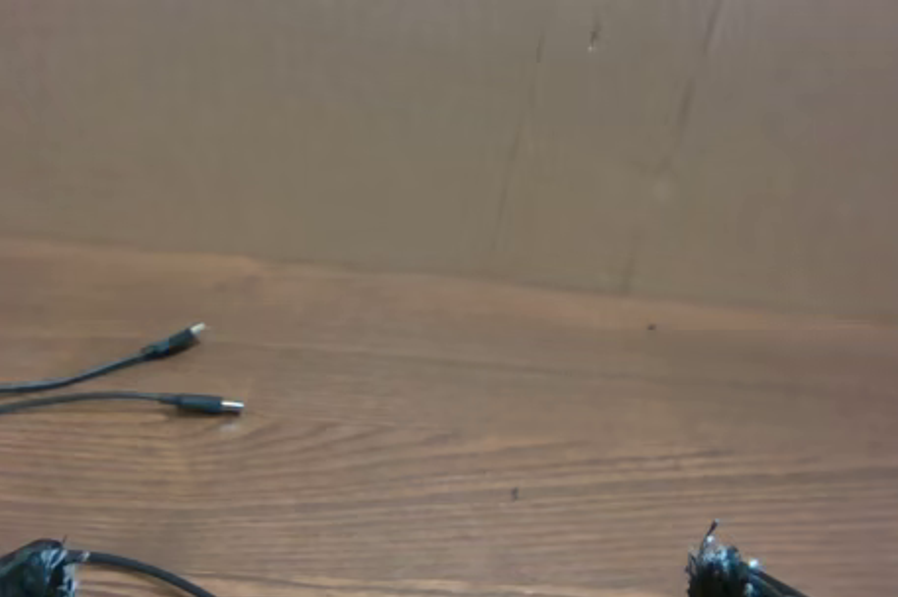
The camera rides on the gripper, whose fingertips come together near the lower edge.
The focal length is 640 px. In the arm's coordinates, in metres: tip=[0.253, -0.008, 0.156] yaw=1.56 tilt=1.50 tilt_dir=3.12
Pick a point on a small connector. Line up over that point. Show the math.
Small connector: at (185, 340)
Where the gripper would land: below the image
Offset right in the image ≈ -0.123 m
Offset up in the image ≈ 0.335 m
Image right, in the arm's axes = (cos(yaw), sin(yaw)) = (cos(1.56), sin(1.56)) = (0.011, 1.000)
Image up, in the arm's axes = (-sin(yaw), cos(yaw)) = (-1.000, 0.011)
Move = offset right · image right + offset up · image up = -0.123 · (0.011, 1.000) + 0.335 · (-1.000, 0.011) = (-0.336, -0.119) m
Target = tip + move = (0.253, -0.008) + (-0.336, -0.119) = (-0.083, -0.127) m
Distance to move = √((-0.336)² + (-0.119)²) = 0.356 m
Lined up before moving (within 0.02 m)? 0.356 ≥ 0.02, so no
